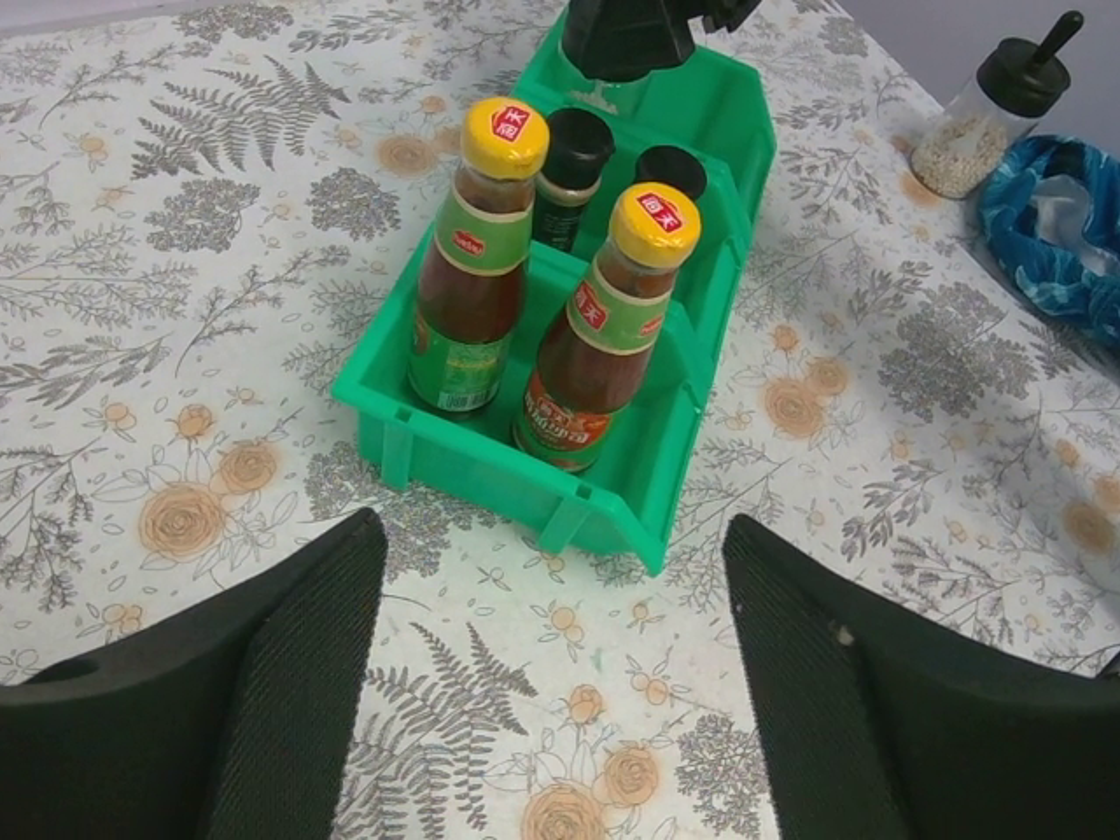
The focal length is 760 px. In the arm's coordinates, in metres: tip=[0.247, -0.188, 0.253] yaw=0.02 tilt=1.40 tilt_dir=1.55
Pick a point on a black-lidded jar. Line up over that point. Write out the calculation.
Black-lidded jar: pixel (581, 140)
Where the gripper would land: (446, 716)
Error right in the image ≈ 0.042 m
Error up in the image ≈ 0.282 m
Image right, in the arm's axes = (cos(yaw), sin(yaw)) = (cos(0.02), sin(0.02)) = (1.000, 0.020)
Image up, in the arm's axes = (-sin(yaw), cos(yaw)) = (-0.020, 1.000)
Move = error right × image right + error up × image up = 0.042 × (1.000, 0.020) + 0.282 × (-0.020, 1.000) = (0.036, 0.283) m
Target = tip + move = (0.247, -0.188) + (0.036, 0.283) = (0.283, 0.095) m
Length of the move = √(0.036² + 0.283²) = 0.285 m
Lined up to begin with (within 0.02 m)? 0.285 ≥ 0.02, so no
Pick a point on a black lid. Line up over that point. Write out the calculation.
Black lid: pixel (669, 165)
Where the gripper would land: (446, 716)
Error right in the image ≈ 0.092 m
Error up in the image ≈ 0.275 m
Image right, in the arm's axes = (cos(yaw), sin(yaw)) = (cos(0.02), sin(0.02)) = (1.000, 0.020)
Image up, in the arm's axes = (-sin(yaw), cos(yaw)) = (-0.020, 1.000)
Move = error right × image right + error up × image up = 0.092 × (1.000, 0.020) + 0.275 × (-0.020, 1.000) = (0.086, 0.277) m
Target = tip + move = (0.247, -0.188) + (0.086, 0.277) = (0.333, 0.089) m
Length of the move = √(0.086² + 0.277²) = 0.290 m
Lined up to begin with (within 0.02 m)? 0.290 ≥ 0.02, so no
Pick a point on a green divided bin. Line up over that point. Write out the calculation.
Green divided bin: pixel (602, 511)
Where the gripper would land: (446, 716)
Error right in the image ≈ 0.059 m
Error up in the image ≈ 0.080 m
Image right, in the arm's axes = (cos(yaw), sin(yaw)) = (cos(0.02), sin(0.02)) = (1.000, 0.020)
Image up, in the arm's axes = (-sin(yaw), cos(yaw)) = (-0.020, 1.000)
Move = error right × image right + error up × image up = 0.059 × (1.000, 0.020) + 0.080 × (-0.020, 1.000) = (0.057, 0.081) m
Target = tip + move = (0.247, -0.188) + (0.057, 0.081) = (0.304, -0.107) m
Length of the move = √(0.057² + 0.081²) = 0.099 m
Lined up to begin with (within 0.02 m)? 0.099 ≥ 0.02, so no
